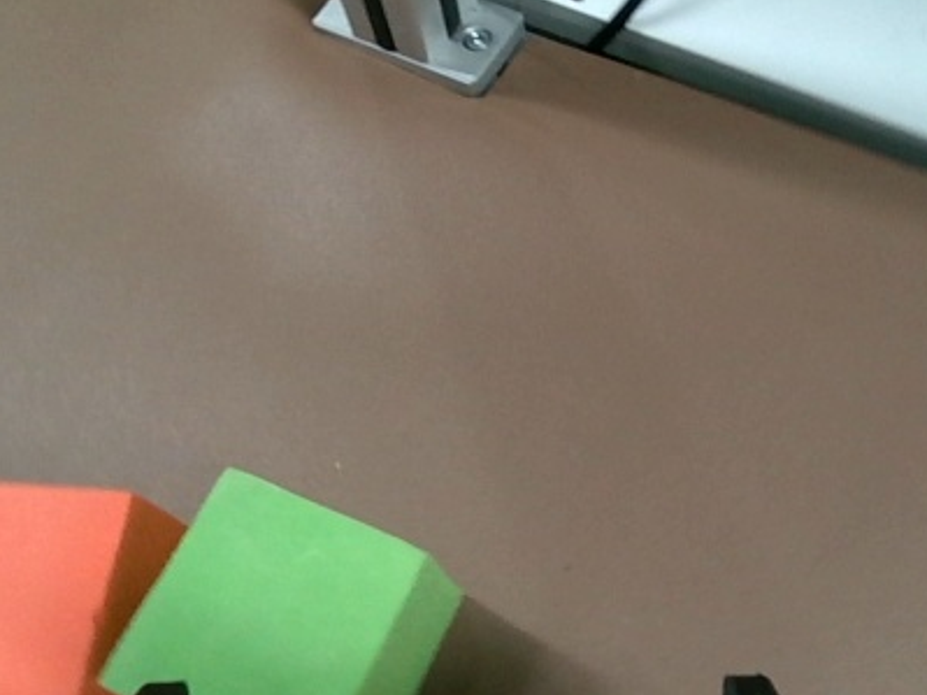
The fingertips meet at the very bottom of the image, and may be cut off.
Prompt: Is the green block located at (298,619) leftward or rightward of the gripper?
[A] left
[B] right
Response: A

Prompt: How far in front of the end effector tip, along its axis, is the green block located at (298,619)?
[A] 5.1 cm
[B] 3.0 cm
Response: A

